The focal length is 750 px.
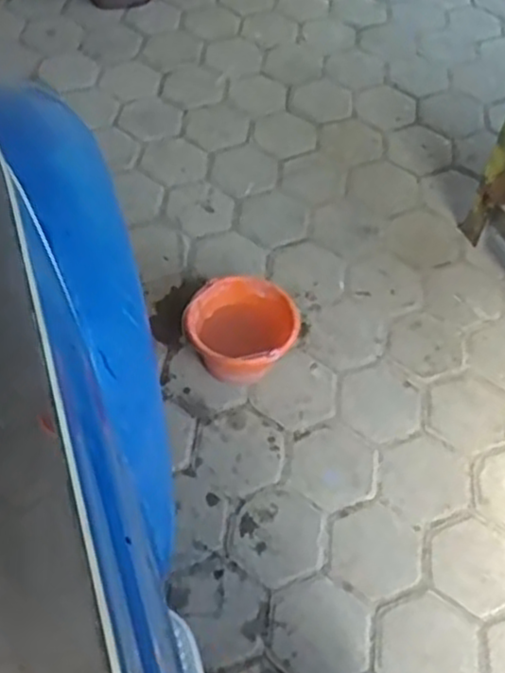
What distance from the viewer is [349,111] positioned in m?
2.219

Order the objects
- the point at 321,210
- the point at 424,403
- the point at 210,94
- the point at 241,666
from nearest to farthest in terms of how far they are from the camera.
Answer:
the point at 241,666
the point at 424,403
the point at 321,210
the point at 210,94

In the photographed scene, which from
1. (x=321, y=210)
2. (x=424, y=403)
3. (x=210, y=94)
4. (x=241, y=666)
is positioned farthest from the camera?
(x=210, y=94)

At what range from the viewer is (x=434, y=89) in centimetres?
240.9

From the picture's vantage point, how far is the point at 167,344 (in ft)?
5.797

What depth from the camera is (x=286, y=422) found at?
65.66 inches

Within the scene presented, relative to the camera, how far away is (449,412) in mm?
1714

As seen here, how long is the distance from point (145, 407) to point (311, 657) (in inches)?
26.76

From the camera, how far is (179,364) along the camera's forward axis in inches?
66.81

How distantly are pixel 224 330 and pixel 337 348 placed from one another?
30.9 cm

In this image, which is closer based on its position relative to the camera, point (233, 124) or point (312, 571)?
point (312, 571)

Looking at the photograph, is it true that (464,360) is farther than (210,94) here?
No

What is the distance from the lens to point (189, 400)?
1673 millimetres

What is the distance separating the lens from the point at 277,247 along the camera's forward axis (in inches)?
77.14

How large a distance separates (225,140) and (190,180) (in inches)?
6.73

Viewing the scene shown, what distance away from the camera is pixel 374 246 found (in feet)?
6.511

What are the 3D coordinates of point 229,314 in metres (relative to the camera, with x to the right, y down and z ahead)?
(-0.052, -0.050, 1.658)

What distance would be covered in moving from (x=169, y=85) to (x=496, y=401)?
133.2 centimetres

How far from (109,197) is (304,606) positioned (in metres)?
0.859

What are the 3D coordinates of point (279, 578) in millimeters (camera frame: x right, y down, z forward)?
(53, 474, 1477)

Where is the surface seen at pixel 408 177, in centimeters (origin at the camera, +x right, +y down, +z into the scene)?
(44.0, -45.1, 211.5)

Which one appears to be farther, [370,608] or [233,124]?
[233,124]

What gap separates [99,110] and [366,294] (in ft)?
3.171
